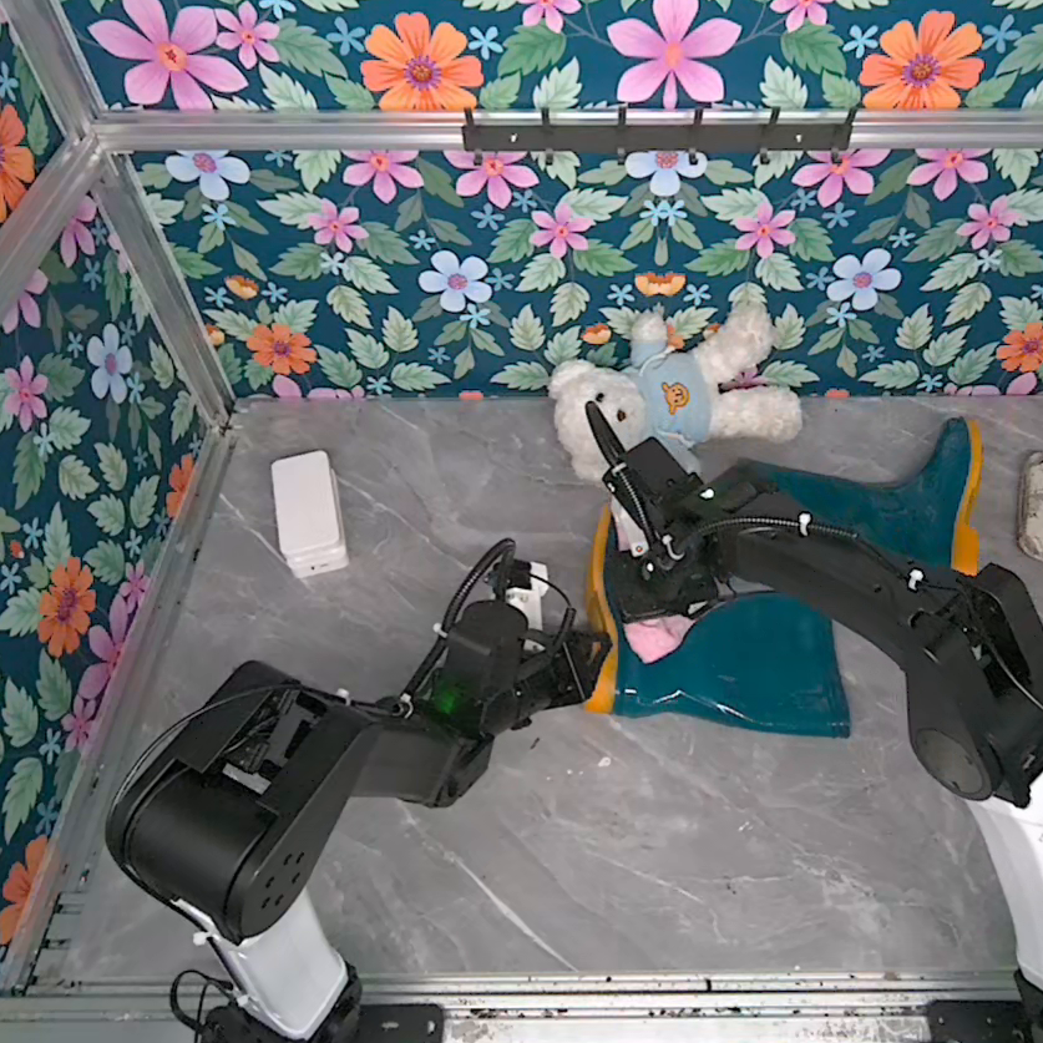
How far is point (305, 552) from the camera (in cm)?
104.0
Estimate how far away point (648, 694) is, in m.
0.912
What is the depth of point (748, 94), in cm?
93.7
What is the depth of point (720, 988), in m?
0.801
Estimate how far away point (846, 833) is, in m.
0.874
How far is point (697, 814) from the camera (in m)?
0.883
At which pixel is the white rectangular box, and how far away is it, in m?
(307, 487), 1.075 m
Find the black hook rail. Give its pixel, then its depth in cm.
(698, 135), 93.5 cm
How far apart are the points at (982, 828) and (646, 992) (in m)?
0.353
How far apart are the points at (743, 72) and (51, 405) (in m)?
0.776
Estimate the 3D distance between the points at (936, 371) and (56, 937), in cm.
117.9
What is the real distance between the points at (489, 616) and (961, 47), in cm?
71.7
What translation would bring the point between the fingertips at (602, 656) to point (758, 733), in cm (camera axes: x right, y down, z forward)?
16.0, 7.8, -0.6
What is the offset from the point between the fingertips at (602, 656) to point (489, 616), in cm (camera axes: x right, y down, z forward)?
-9.5, -6.5, -16.8
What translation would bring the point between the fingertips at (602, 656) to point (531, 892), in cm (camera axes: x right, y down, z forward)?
-6.4, 19.8, -10.5
